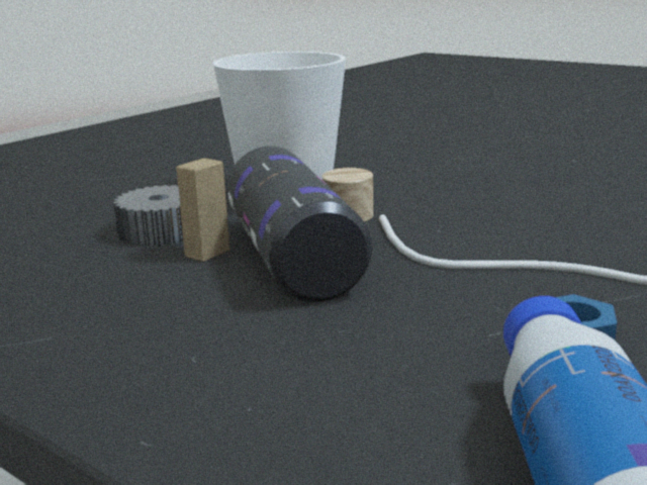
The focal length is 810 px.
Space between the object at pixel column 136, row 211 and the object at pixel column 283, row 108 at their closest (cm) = 3.9
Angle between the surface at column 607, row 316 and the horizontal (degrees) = 1
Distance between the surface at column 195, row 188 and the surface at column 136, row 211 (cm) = 5.6
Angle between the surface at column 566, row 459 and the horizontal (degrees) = 52
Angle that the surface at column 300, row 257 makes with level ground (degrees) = 90
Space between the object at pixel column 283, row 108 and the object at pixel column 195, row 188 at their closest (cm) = 6.6
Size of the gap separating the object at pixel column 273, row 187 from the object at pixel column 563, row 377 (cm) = 9.9
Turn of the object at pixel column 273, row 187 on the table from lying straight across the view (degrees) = 74
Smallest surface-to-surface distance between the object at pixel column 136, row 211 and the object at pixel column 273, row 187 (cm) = 1.7
